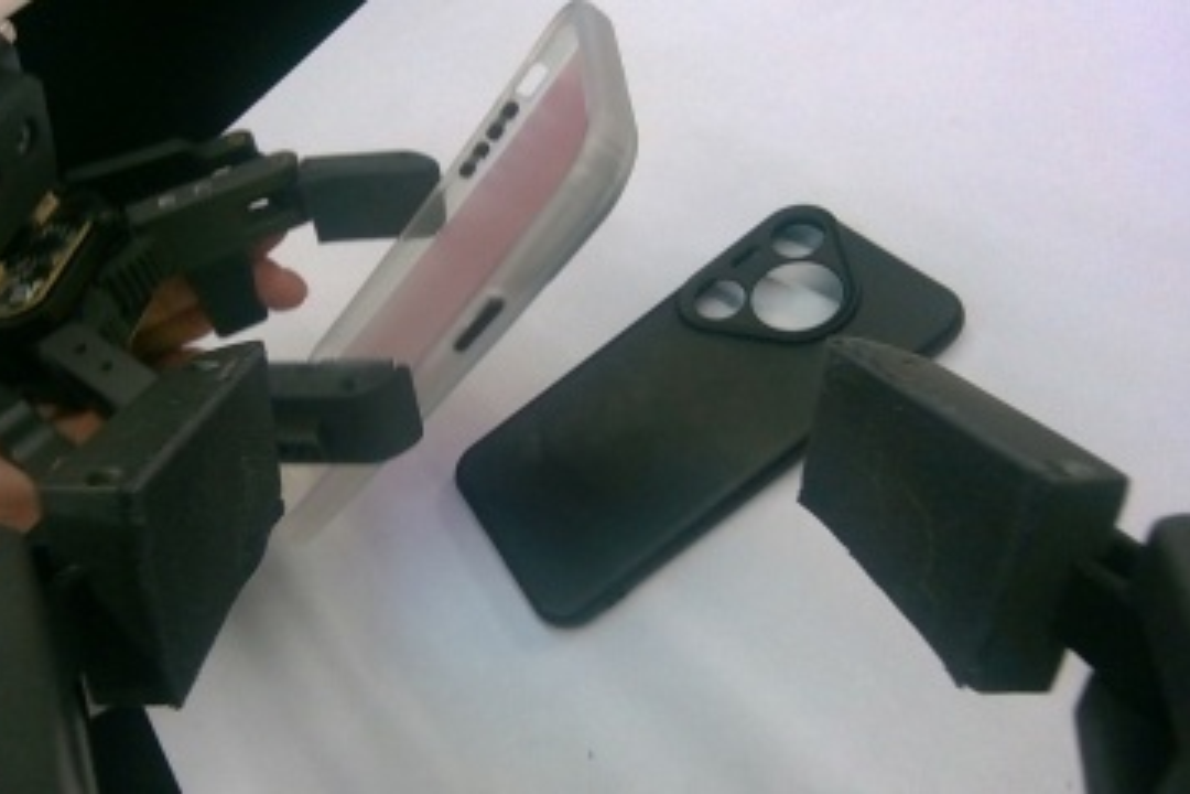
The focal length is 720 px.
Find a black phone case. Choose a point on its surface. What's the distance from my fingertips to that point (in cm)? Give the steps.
Where the fingertips would meet: pixel (548, 438), depth ≈ 11.2 cm
Black phone case: pixel (685, 431), depth ≈ 23.2 cm
Forward = object depth - fingertip depth = 23.2 - 11.2 = 12.0 cm
Right of the fingertips ≈ 5.4 cm
Down from the fingertips ≈ 0.5 cm
Straight-line distance = sqrt(forward^2 + right^2 + down^2) = sqrt(12.0^2 + 5.4^2 + 0.5^2) = 13.2 cm
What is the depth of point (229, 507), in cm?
8.4
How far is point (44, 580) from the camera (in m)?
0.066
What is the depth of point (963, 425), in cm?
7.5
